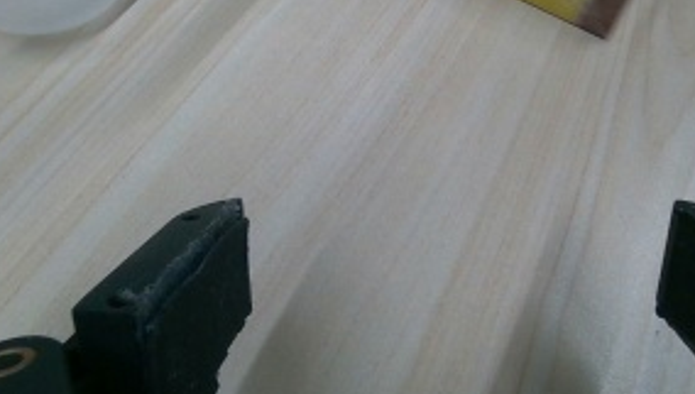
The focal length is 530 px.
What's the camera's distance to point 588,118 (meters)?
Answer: It's roughly 0.145 m from the lens.
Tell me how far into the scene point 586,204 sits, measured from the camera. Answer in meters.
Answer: Looks like 0.133 m.
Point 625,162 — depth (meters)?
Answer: 0.139 m.
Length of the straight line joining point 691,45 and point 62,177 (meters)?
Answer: The distance is about 0.186 m.
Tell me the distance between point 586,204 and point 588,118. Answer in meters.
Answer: About 0.028 m apart.
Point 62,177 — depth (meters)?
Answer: 0.139 m.
